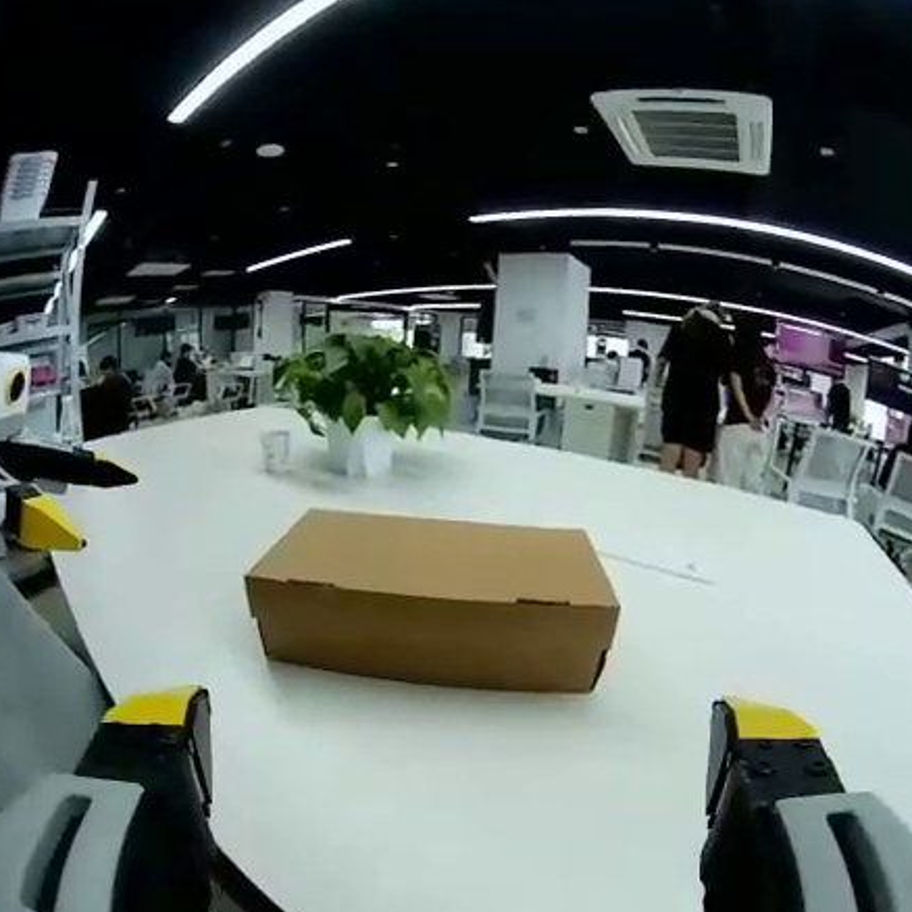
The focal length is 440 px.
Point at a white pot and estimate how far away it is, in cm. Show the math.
Location: (363, 457)
Edges: (327, 446), (392, 446)
Apparent size = 392 − 327 = 65 px
Real size ≈ 14.0 cm
Depth = focal length × real size ÷ apparent size = 440 × 14.0 ÷ 65 = 94.8 cm
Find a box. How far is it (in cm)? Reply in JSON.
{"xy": [394, 598], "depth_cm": 32.0}
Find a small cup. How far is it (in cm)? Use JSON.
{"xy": [275, 442], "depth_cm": 90.3}
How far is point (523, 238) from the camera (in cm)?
493.8
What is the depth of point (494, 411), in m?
3.56
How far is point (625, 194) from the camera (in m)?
3.07
